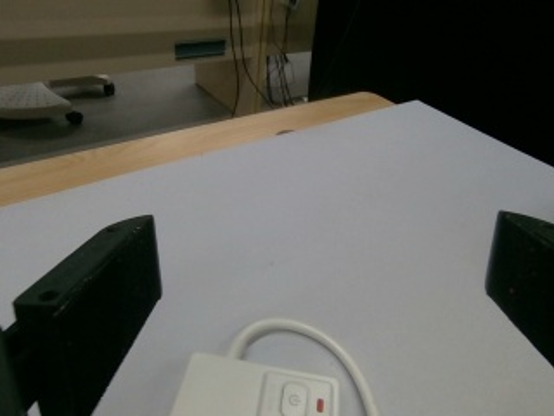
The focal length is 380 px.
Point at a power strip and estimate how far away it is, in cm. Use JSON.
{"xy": [231, 385], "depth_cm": 20.0}
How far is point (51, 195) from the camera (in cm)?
33.7
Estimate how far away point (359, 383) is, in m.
0.23
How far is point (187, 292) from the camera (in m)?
0.27
